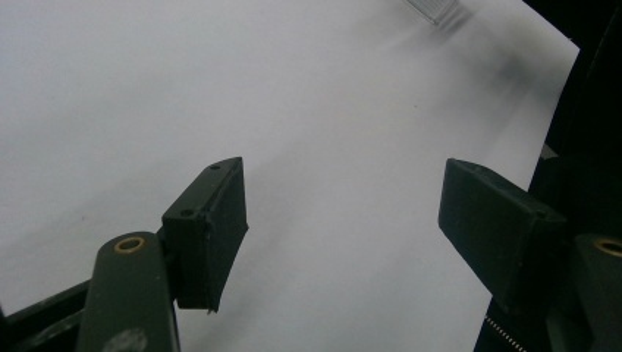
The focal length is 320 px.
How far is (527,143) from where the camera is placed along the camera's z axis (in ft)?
0.964

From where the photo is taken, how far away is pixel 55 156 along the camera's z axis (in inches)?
5.67

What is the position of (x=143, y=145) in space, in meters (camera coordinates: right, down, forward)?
(-0.085, -0.015, 0.161)

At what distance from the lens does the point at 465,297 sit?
19.0 cm

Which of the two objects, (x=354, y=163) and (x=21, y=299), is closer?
(x=21, y=299)

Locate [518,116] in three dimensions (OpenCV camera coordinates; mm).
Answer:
(203, -58, 309)

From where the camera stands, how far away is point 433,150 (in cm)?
24.1

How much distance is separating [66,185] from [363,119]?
176mm

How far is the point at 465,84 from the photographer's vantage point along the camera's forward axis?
0.301m

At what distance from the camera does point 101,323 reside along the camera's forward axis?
48 millimetres

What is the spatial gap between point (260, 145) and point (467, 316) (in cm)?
15.6

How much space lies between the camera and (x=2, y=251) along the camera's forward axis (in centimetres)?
12.2

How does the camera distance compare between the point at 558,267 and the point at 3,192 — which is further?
the point at 3,192

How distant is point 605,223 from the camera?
0.863 feet

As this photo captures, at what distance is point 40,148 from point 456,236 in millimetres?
177

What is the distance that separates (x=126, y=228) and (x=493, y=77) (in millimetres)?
351

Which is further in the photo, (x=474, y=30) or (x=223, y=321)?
(x=474, y=30)

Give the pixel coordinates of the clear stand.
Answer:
(436,8)
